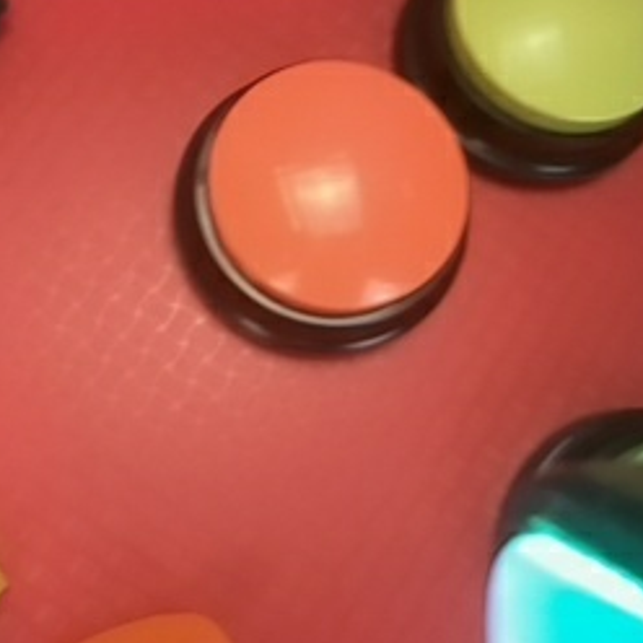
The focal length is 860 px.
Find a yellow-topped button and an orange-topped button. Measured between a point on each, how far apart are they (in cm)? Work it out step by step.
Yellow-topped button: pixel (563, 11), depth ≈ 24.2 cm
Orange-topped button: pixel (333, 185), depth ≈ 22.8 cm
Gap in the image plane ≈ 8.7 cm
Depth gap = 24.2 − 22.8 = 1.4 cm
Distance = √(gap in the image plane² + depth gap²) = √(8.7² + 1.4²) = 8.8 cm
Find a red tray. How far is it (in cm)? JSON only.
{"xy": [143, 462], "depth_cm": 24.6}
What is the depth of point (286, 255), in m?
0.225
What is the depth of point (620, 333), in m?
0.260
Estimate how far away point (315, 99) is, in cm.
23.2
